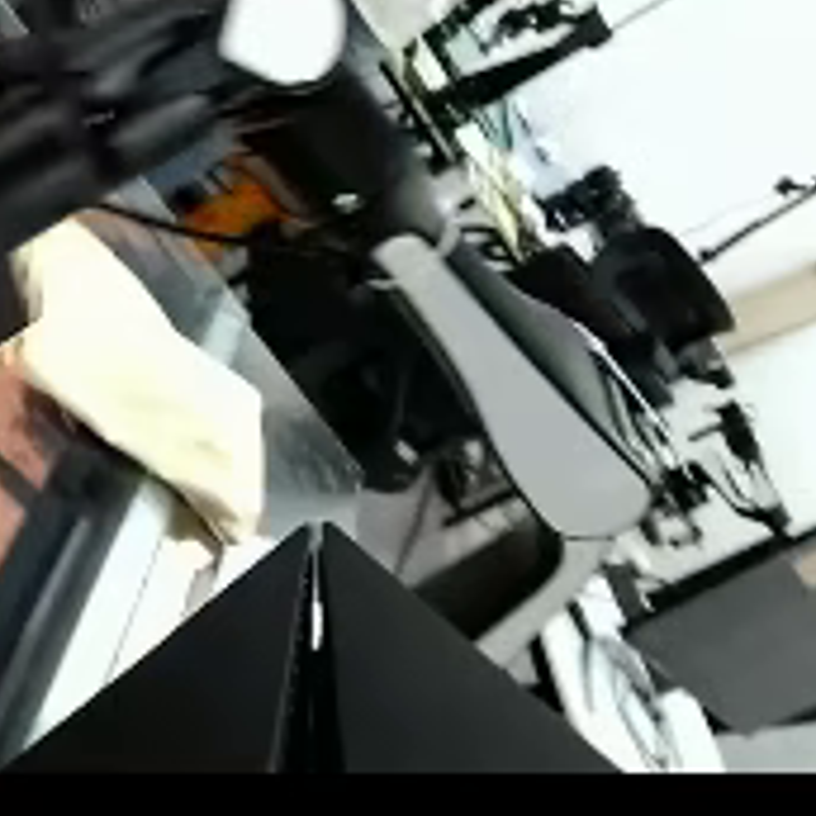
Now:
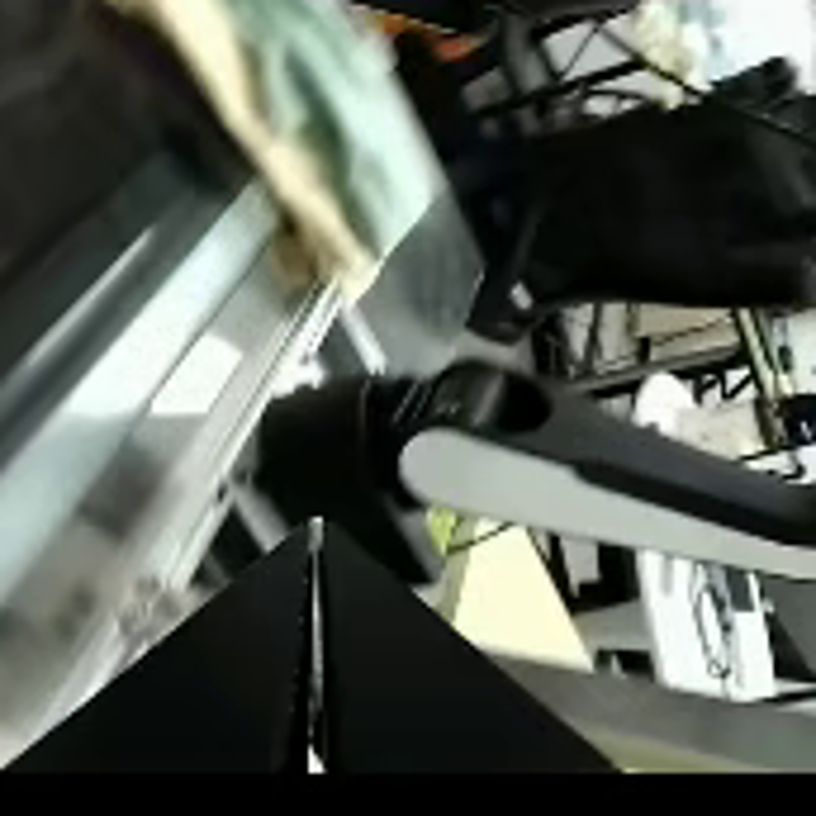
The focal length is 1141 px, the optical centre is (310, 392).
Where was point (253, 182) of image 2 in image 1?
[146, 476]
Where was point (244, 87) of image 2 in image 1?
[119, 409]
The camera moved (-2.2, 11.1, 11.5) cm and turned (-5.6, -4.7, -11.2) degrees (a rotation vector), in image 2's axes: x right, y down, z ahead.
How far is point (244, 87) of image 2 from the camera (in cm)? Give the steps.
Match in image 1: (119, 409)
Lens distortion: small
Corrected for the turn = (119, 409) rotated by (5.6, 4.7, 11.2) degrees = (224, 270)
Disparity in y = 270 − 87 = 183 px
Pixels from centre = 270 − 392 = -122 px
Depth = (focal length × move down − pixels from centre × move ahead) ÷ disparity = (1141 × 11.1 − (-122) × 11.5) ÷ 183 = (12665.1 − (-1403)) ÷ 183 = 14068.1 ÷ 183 = 76.9 cm
